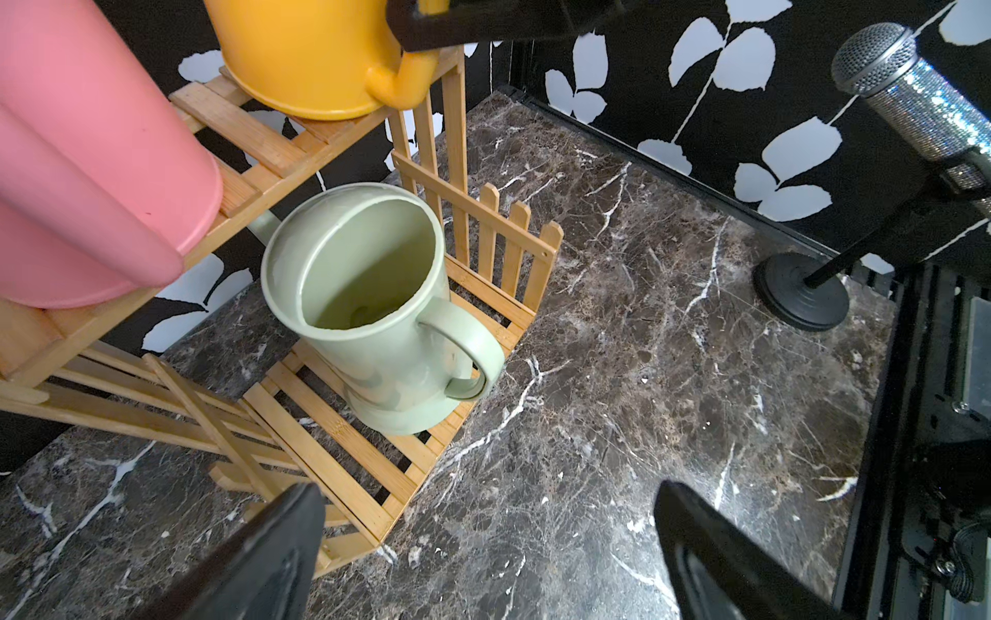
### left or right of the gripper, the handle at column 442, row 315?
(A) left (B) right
A

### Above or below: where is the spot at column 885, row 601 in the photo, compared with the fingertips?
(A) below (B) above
A

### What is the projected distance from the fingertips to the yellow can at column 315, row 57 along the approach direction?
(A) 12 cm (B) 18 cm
A

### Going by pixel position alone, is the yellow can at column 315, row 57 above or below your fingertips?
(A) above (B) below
A

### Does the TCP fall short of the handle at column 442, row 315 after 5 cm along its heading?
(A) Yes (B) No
A

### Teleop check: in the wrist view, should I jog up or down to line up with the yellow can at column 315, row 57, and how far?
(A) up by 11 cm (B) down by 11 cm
A

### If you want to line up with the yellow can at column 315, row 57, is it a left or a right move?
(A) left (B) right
A

